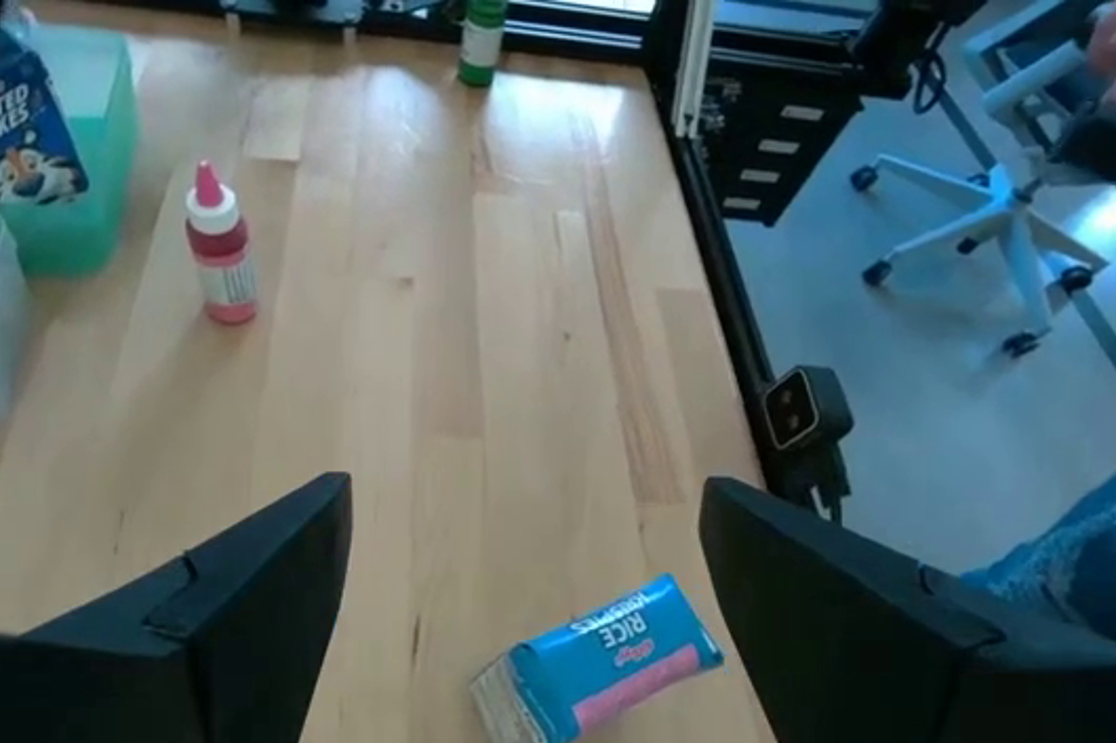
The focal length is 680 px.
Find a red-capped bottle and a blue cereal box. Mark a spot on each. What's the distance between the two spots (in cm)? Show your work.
Red-capped bottle: at (217, 230), depth: about 38.9 cm
Blue cereal box: at (592, 666), depth: about 24.7 cm
Gap in the image plane: about 26.7 cm
Depth gap = 38.9 - 24.7 = 14.2 cm
Straight-line distance = sqrt(gap in the image plane^2 + depth gap^2) = sqrt(26.7^2 + 14.2^2) = 30.2 cm
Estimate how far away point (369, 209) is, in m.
0.533
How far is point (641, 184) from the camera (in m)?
0.597
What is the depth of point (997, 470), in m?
1.512
